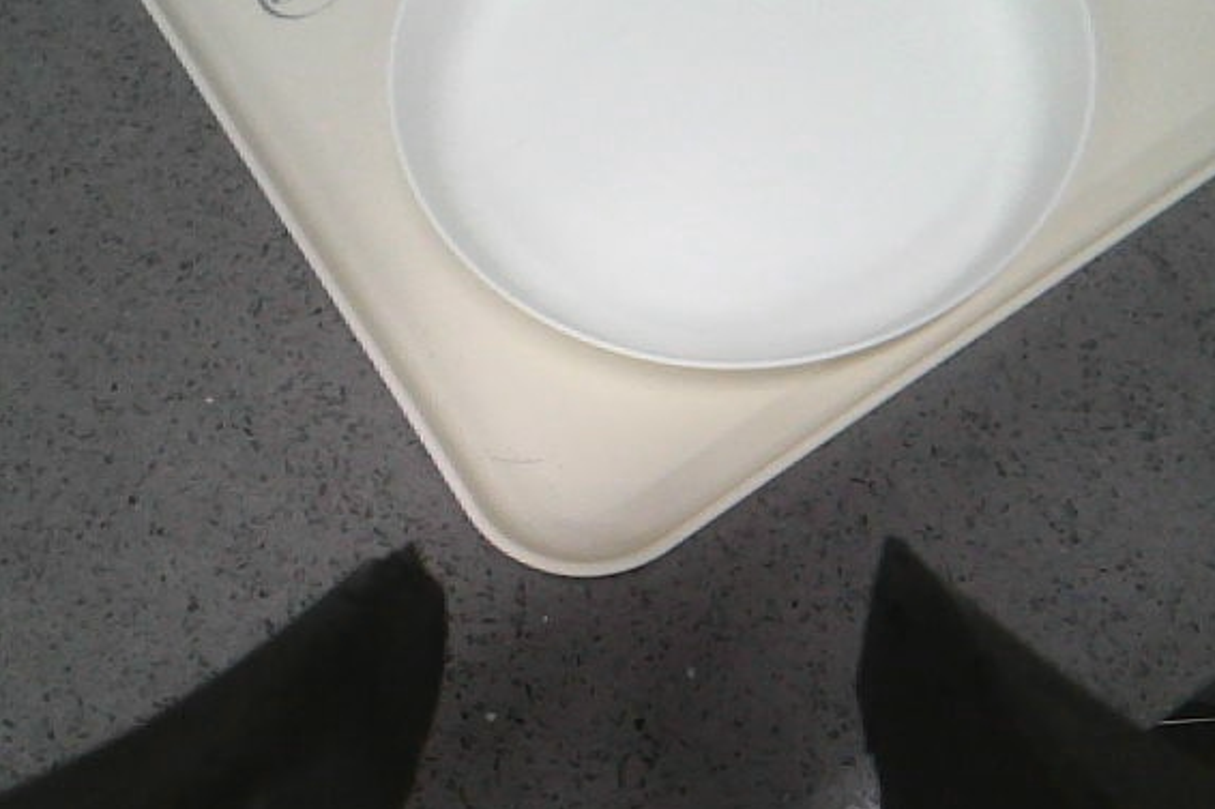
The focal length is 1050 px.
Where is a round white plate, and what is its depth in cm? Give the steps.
Location: (737, 149)
Endpoints: (400, 148), (1080, 148)
Size in pixels = 1080 − 400 = 680 px
Physical size ≈ 17.4 cm
Distance from the camera = focal length × physical size / size in pixels = 1050 × 17.4 / 680 = 26.9 cm
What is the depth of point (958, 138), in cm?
28.4
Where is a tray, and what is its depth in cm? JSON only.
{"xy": [589, 456], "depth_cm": 26.1}
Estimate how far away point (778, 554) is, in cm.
24.9
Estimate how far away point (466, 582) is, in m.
0.252
